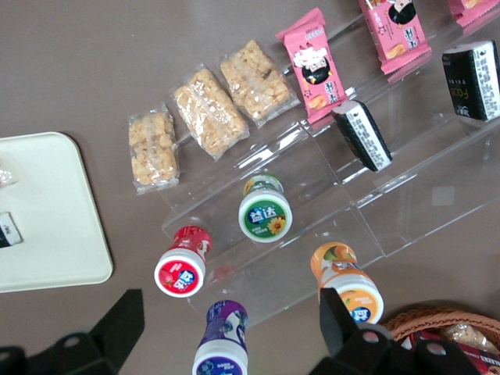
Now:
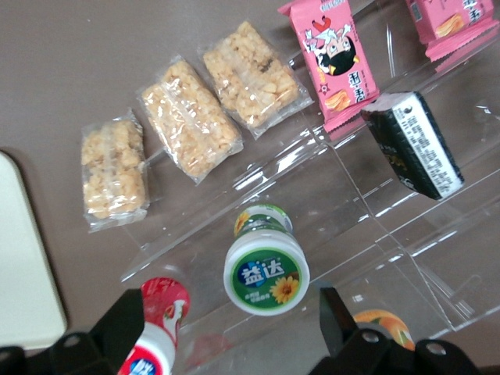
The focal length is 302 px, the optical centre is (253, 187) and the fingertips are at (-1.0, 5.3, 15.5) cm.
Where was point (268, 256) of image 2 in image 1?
[266, 204]
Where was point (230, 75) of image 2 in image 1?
[240, 81]
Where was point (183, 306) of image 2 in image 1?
[207, 245]
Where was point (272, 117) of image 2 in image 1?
[270, 113]
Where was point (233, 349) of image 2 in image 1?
[242, 270]
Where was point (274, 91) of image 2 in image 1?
[272, 94]
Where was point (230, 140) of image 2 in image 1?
[240, 129]
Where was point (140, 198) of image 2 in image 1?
[174, 170]
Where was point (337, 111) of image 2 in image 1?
[317, 109]
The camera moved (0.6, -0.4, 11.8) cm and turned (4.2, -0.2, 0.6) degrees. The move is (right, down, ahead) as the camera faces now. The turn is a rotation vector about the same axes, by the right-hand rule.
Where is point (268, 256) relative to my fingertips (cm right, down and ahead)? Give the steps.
Match in image 1: (266, 204)
Lens distortion: small
Without the rotation = (266, 204) rotated by (-4.2, 0.2, -0.6) degrees = (267, 226)
Disparity in y = 226 - 256 = -30 px
Pixels from centre = 226 - 187 = 39 px
Depth = (focal length × move down - pixels from centre × move ahead) / disparity = (302 × (-0.4) - 39 × 11.8) / (-30) = (-120.8 - 460.2) / (-30) = -581 / (-30) = 19.4 cm
Right of the camera = (x - centre x) × depth / focal length = (268 - 253) × 19.4 / 302 = 1.0 cm
Down from the camera = (y - centre y) × depth / focal length = (256 - 187) × 19.4 / 302 = 4.4 cm
From the fingertips = (right, down, depth) - fingertips = (1.0, 4.4, 19.4) - (-1.0, 5.3, 15.5) = (2.0, -0.9, 3.9) cm
Between the fingers? no
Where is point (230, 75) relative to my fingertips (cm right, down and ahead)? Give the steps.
Match in image 1: (240, 81)
Lens distortion: small
Without the rotation = (240, 81) rotated by (-4.2, 0.2, -0.6) degrees = (240, 105)
Disparity in y = 105 - 75 = 30 px
Pixels from centre = 105 - 187 = -82 px
Depth = (focal length × move down - pixels from centre × move ahead) / disparity = (302 × (-0.4) - (-82) × 11.8) / 30 = (-120.8 - (-967.6)) / 30 = 846.8 / 30 = 28.2 cm
Right of the camera = (x - centre x) × depth / focal length = (230 - 253) × 28.2 / 302 = -2.1 cm
Down from the camera = (y - centre y) × depth / focal length = (75 - 187) × 28.2 / 302 = -10.5 cm
From the fingertips = (right, down, depth) - fingertips = (-2.1, -10.5, 28.2) - (-1.0, 5.3, 15.5) = (-1.1, -15.8, 12.7) cm
Between the fingers? no
